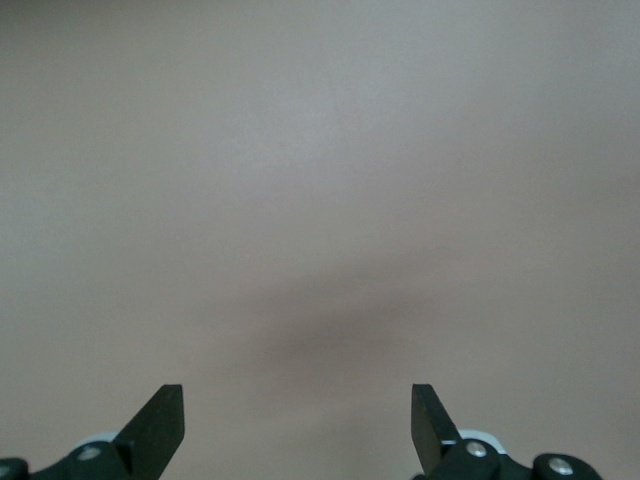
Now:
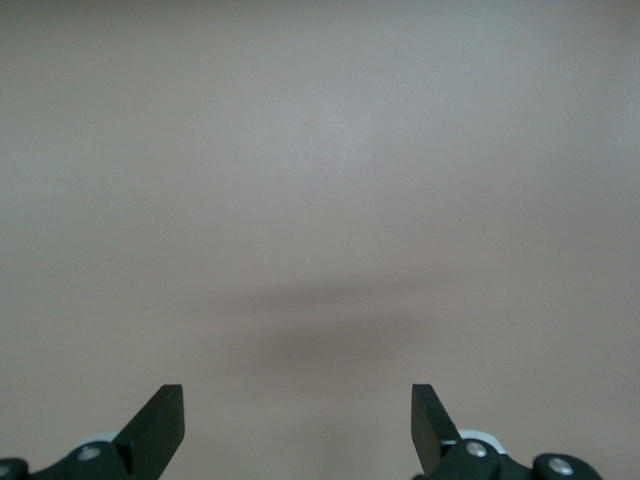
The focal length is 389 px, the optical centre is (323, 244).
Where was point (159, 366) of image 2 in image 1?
hidden
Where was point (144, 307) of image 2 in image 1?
[124, 342]
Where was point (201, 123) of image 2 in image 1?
[143, 130]
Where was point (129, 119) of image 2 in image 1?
[64, 141]
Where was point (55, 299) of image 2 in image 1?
[27, 352]
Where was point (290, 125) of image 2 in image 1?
[240, 113]
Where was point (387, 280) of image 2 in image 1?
[381, 264]
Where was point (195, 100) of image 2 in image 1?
[131, 106]
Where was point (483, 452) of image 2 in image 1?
on the gripper
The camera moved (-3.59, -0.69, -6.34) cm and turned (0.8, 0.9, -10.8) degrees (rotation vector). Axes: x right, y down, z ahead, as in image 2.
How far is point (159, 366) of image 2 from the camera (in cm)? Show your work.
Same point in image 1: hidden, so can't triangulate
Estimated depth ≈ 63.3 cm
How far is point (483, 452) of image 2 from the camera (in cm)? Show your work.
Same point in image 1: it moves with the camera, so can't triangulate
Estimated depth ≈ 10.2 cm
